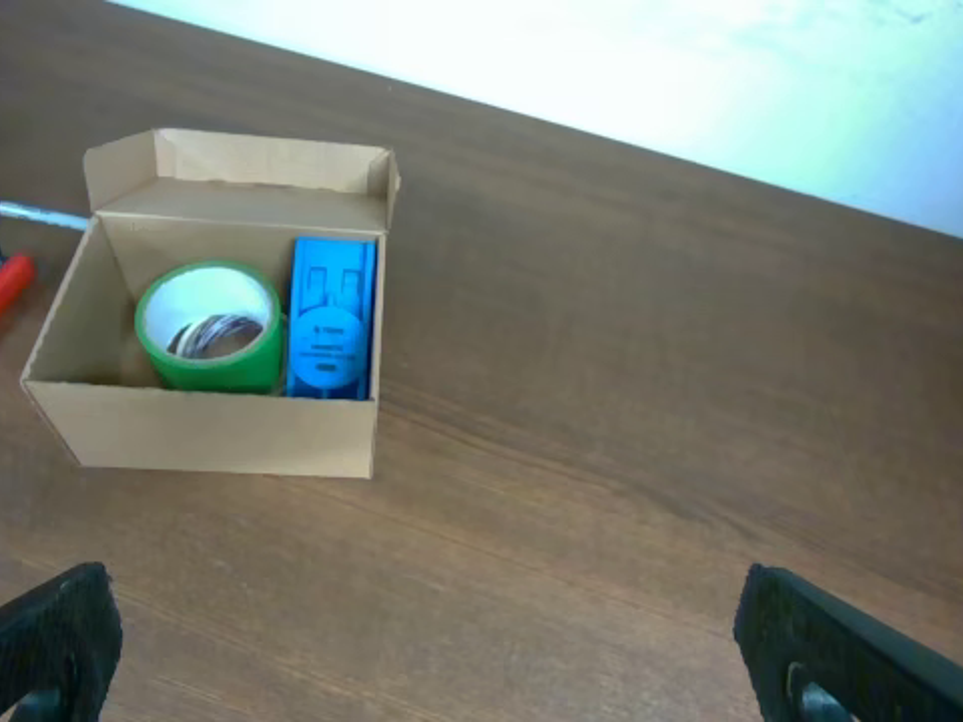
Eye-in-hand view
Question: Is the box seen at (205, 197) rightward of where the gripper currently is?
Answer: No

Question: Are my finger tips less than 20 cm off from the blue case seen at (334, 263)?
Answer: No

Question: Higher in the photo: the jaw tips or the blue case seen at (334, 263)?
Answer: The blue case seen at (334, 263)

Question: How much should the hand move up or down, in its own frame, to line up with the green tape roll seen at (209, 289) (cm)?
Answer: Down 6.9 cm

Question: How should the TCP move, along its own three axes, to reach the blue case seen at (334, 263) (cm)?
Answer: Left 6.9 cm, then down 5.2 cm, then forward 35.1 cm

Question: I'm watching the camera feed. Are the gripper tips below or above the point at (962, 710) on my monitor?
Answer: Above

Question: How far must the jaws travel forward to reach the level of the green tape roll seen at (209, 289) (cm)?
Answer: 34.6 cm

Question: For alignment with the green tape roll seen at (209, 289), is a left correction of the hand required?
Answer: Yes

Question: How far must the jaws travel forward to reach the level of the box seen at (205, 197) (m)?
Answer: 0.389 m

